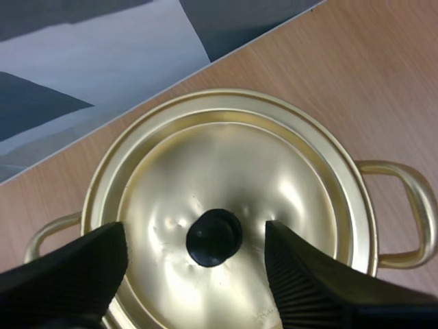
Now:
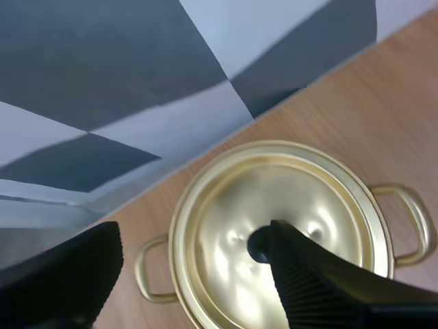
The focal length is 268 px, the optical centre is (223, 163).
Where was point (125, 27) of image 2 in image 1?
out of view
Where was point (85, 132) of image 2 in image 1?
out of view
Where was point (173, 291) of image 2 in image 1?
hidden
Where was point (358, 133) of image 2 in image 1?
[339, 90]
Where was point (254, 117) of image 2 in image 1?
[211, 58]
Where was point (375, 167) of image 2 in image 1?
[354, 135]
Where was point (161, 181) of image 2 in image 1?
[85, 135]
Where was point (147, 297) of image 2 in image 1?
hidden
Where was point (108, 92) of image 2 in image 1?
out of view
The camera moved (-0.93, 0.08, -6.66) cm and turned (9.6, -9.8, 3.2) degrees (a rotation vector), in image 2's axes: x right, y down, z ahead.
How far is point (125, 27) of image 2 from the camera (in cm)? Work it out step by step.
Match in image 1: out of view, so can't triangulate
Depth ≈ 19.3 cm
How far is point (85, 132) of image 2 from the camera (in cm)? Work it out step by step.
Match in image 1: out of view, so can't triangulate
Depth ≈ 27.8 cm
